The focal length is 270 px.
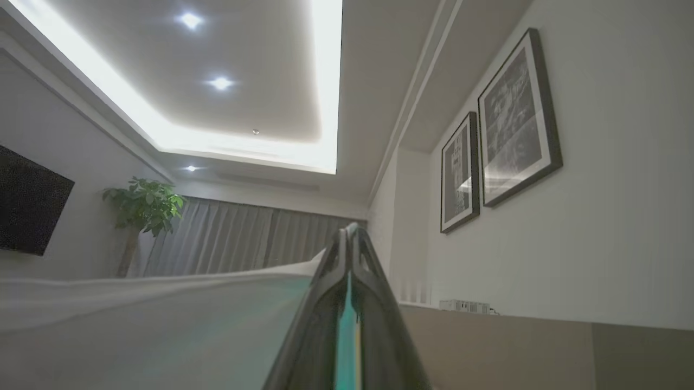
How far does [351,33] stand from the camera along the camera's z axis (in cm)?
170.7

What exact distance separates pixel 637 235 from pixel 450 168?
3.840 ft

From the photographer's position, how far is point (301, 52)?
1.96 metres

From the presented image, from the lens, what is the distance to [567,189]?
0.82m

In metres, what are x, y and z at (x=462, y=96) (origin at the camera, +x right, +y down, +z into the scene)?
(0.739, -0.770, 1.690)

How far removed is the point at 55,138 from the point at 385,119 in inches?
116.90

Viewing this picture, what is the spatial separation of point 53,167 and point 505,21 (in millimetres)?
3576

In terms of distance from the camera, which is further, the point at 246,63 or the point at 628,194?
the point at 246,63

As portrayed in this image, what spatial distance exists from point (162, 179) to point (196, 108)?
5.253 ft

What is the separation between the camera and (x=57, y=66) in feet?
7.14

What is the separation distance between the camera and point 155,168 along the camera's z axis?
3.60m

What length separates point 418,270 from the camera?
196.0 cm

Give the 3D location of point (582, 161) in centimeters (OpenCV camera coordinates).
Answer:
(70.5, -16.5, 77.8)

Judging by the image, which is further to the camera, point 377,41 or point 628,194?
point 377,41

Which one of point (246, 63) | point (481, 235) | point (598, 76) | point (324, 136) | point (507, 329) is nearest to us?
point (507, 329)

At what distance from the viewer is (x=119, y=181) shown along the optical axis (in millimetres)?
3018

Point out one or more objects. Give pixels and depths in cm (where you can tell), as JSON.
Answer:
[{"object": "garment", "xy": [163, 319]}, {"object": "potted plant", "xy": [143, 208], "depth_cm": 306.5}]

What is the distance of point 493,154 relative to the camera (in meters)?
1.22
